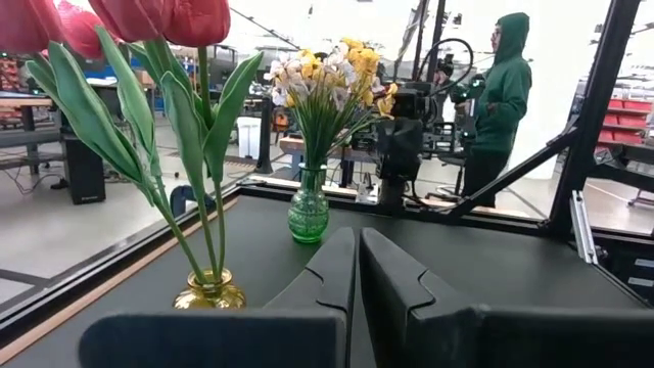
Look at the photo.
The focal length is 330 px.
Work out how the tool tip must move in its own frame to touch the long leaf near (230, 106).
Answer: left by 7.2cm / up by 3.2cm / forward by 11.5cm
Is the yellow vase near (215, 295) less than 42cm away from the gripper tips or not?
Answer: yes
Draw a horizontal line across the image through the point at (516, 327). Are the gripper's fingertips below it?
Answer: no
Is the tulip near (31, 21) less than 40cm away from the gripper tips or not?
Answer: yes
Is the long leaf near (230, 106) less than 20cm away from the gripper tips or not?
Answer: yes
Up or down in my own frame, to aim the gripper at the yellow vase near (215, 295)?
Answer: down
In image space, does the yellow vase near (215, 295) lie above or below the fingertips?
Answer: below
